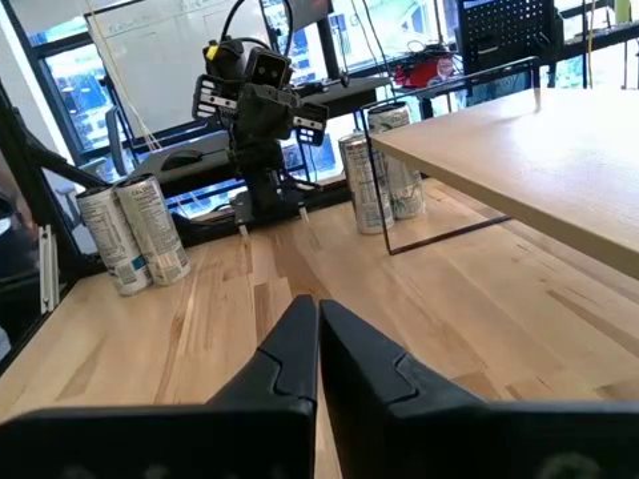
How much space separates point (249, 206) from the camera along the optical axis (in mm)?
776

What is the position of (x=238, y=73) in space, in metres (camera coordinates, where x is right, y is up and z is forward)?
(-0.112, 0.229, 0.589)

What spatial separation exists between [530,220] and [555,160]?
74 mm

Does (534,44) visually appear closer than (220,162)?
No

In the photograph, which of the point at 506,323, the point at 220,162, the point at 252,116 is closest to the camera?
the point at 506,323

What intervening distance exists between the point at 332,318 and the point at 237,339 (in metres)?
0.38

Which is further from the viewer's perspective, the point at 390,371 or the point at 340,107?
the point at 340,107

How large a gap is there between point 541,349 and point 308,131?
39.1cm

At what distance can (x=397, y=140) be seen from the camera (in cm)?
43.8

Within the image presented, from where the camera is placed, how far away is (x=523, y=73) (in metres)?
2.38

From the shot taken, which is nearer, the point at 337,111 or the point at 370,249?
the point at 370,249

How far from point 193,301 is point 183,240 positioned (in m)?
0.22

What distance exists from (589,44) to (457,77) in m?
0.68

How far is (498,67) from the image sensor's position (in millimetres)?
2258

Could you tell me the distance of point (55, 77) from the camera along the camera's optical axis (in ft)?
10.77

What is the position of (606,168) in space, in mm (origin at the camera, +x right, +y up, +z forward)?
(154, 38, 244)

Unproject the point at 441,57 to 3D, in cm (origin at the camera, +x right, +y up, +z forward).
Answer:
(74.9, 112.9, 273.8)

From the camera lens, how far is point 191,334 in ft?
1.56

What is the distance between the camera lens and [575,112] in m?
0.36

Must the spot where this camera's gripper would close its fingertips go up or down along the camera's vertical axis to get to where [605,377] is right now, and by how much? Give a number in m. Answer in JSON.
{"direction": "down", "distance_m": 0.074}

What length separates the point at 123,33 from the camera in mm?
3075

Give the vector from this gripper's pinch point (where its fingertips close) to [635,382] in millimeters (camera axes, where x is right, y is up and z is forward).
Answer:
(202, -75, 186)

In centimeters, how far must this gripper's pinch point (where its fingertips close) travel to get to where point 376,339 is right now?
3.0

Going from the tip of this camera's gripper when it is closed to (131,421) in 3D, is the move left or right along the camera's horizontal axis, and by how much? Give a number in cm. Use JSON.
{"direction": "left", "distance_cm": 1.7}

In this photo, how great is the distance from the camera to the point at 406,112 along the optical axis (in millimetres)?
575

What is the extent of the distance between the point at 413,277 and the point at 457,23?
2.11 metres

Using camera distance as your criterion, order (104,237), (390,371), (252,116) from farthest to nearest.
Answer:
(104,237) → (252,116) → (390,371)
